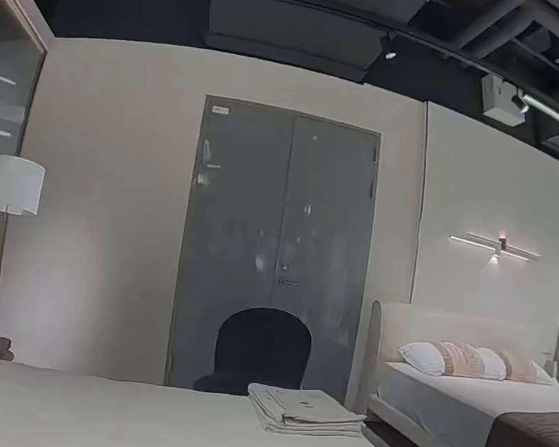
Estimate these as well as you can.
<question>Judging by depth only, is the surface at column 40, row 27 nearer to the viewer than the surface at column 505, row 351? (Y/N)</question>
<answer>Y</answer>
<question>depth from camera for the surface at column 234, row 86</question>
<answer>10.2 feet</answer>
<question>Can you estimate how far the surface at column 323, row 307 is from the surface at column 234, row 86?</question>
<answer>6.1 feet</answer>
<question>Work out how far the surface at column 323, row 307 is from the camera's viewpoint.</question>
<answer>9.9 feet</answer>
<question>In terms of distance from the camera, by what margin does the surface at column 78, row 277 exceed the surface at column 498, row 433?</question>
<answer>3.8 feet</answer>
<question>In this picture, how far from the camera is the surface at column 216, row 275?</question>
<answer>9.4 feet</answer>
